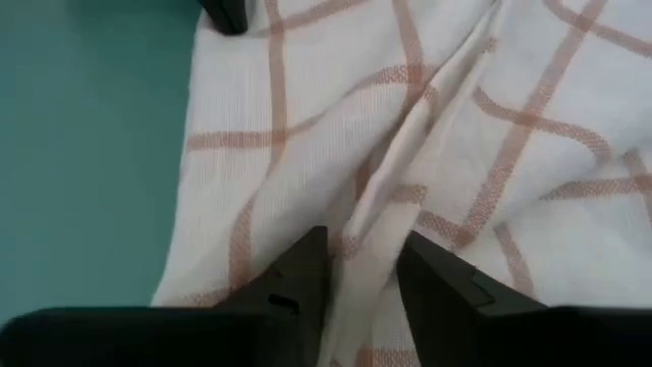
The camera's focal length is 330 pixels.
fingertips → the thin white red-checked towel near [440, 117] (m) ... 0.050
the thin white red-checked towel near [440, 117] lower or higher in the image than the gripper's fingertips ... higher
